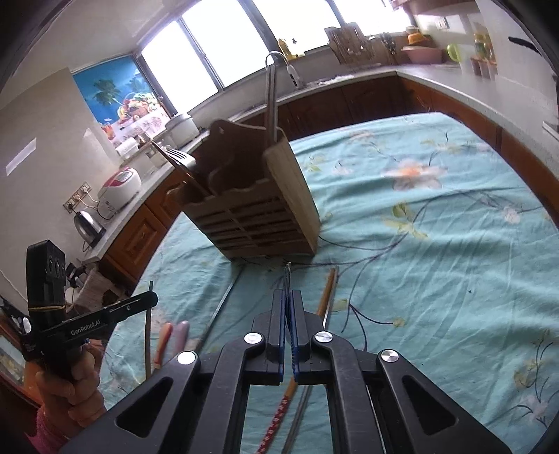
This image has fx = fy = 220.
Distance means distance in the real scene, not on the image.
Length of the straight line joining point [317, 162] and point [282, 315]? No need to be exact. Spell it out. thirty-eight centimetres
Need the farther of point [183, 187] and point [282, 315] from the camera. point [183, 187]
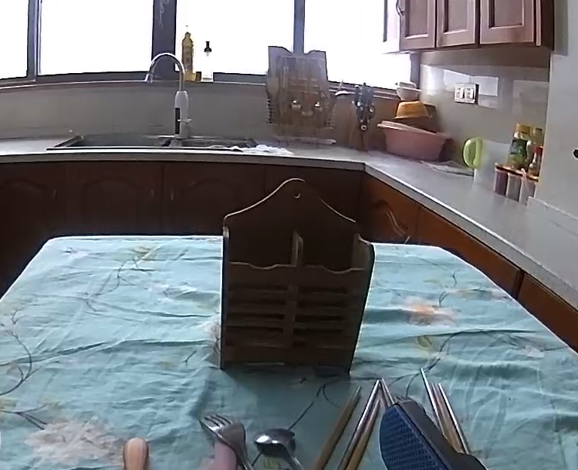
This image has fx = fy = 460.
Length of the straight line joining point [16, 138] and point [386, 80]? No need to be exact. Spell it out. one hundred eighty-four centimetres
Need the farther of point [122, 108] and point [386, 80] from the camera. point [386, 80]
